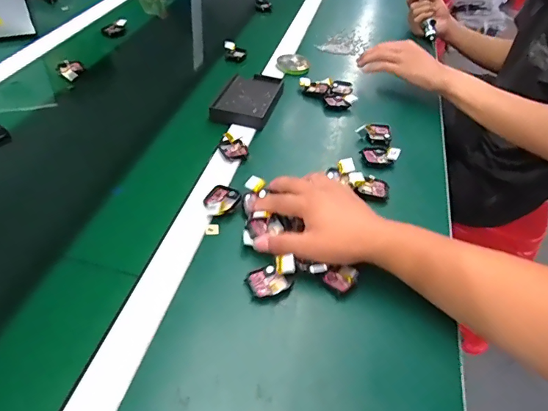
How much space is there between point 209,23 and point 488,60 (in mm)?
1653

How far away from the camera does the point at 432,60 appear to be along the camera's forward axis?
0.72m

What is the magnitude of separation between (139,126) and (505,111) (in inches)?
43.47

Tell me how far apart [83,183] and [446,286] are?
1.16 m

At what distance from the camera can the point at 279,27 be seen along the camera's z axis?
1.01 metres

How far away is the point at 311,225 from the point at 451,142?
592 mm

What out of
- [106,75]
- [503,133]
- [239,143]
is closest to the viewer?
[239,143]

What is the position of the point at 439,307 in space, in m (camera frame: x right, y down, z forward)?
(0.171, 0.106, 0.434)

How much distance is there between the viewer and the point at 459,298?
41.4 centimetres

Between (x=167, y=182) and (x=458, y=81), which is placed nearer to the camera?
(x=167, y=182)

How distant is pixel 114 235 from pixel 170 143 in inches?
7.24

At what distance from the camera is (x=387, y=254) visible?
44.0 cm

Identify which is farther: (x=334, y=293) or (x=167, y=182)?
(x=167, y=182)

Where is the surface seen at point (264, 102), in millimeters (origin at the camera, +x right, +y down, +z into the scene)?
(-15, -172, 698)

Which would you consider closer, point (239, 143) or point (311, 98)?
point (239, 143)

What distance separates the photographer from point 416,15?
0.98m

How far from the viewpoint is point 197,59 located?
5.301 ft

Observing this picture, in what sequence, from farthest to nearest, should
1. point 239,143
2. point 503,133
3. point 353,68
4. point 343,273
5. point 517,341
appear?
point 353,68, point 503,133, point 239,143, point 343,273, point 517,341

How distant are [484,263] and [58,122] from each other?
1209 mm

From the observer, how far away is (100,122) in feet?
4.34

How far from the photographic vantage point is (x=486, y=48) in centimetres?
99.0

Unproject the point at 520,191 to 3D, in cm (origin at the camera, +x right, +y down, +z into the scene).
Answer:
(52.9, -3.1, 90.1)

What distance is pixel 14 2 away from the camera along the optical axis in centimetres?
78.5
